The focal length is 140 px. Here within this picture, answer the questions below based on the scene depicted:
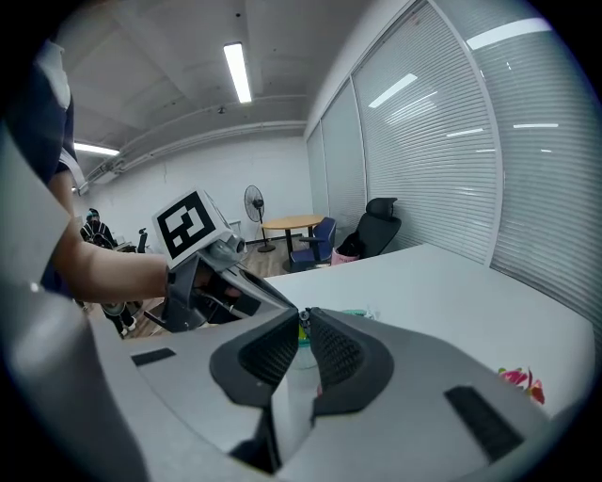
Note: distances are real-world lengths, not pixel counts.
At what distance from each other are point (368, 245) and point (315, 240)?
481mm

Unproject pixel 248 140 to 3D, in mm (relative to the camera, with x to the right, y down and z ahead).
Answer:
(-1303, -2307, 2832)

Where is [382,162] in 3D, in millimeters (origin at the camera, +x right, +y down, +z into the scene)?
(655, -642, 1023)

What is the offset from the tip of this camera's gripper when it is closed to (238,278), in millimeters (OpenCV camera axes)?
(-61, -12, 31)

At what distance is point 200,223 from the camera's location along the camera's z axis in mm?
115

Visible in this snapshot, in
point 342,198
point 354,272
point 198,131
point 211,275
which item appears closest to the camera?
point 211,275

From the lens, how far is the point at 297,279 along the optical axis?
57.7 cm

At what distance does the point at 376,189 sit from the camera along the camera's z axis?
3.857ft

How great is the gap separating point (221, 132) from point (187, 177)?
143.6 cm

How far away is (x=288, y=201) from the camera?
3302mm

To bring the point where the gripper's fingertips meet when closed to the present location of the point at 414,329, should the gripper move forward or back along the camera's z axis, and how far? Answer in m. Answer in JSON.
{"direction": "forward", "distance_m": 0.158}

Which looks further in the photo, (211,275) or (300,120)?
(300,120)

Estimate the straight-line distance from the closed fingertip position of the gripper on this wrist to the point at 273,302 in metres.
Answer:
0.043

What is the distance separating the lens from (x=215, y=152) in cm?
277.1

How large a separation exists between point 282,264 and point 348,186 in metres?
1.593

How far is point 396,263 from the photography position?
1.942ft

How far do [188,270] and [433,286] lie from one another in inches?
25.30

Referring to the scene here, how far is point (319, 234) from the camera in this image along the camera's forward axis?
156.7 cm

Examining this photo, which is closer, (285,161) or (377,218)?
(377,218)

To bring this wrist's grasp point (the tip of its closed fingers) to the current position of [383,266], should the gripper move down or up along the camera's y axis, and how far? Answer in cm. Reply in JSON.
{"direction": "down", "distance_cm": 7.2}

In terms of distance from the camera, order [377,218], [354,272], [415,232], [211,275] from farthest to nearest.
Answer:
[377,218] > [415,232] > [354,272] > [211,275]

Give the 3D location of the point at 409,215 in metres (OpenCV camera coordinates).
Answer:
(0.749, -0.169, 0.870)

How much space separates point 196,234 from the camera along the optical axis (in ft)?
0.366

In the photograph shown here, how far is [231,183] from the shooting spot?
302.2 cm

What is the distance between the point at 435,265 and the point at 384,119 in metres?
1.135

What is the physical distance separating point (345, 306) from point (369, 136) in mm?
1416

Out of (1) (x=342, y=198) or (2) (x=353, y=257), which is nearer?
(2) (x=353, y=257)
